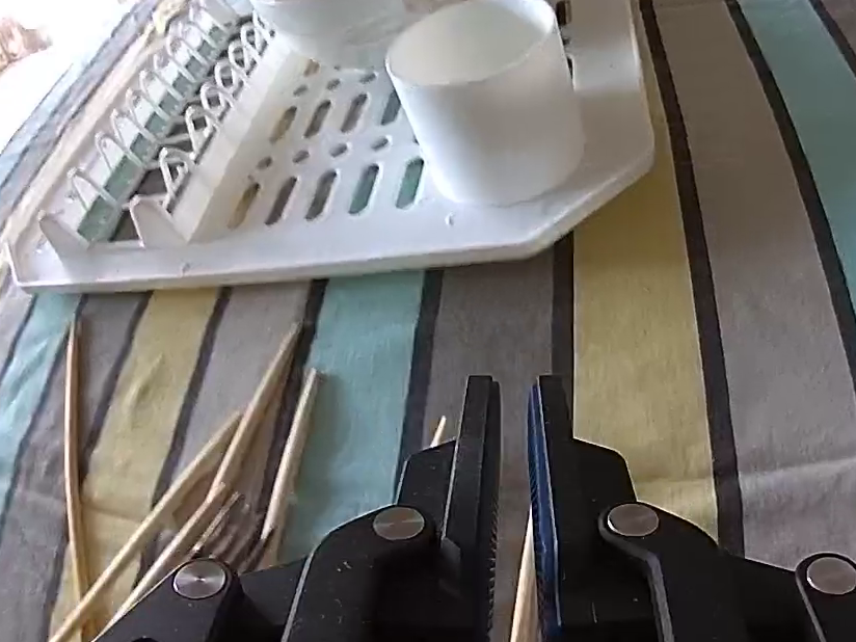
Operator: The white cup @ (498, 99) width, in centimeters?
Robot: about 6.1 cm
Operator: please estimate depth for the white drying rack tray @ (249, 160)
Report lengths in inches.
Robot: about 12.8 in
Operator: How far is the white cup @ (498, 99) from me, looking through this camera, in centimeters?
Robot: about 21.9 cm
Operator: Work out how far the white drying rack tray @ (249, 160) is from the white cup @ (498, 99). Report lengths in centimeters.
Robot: about 17.3 cm
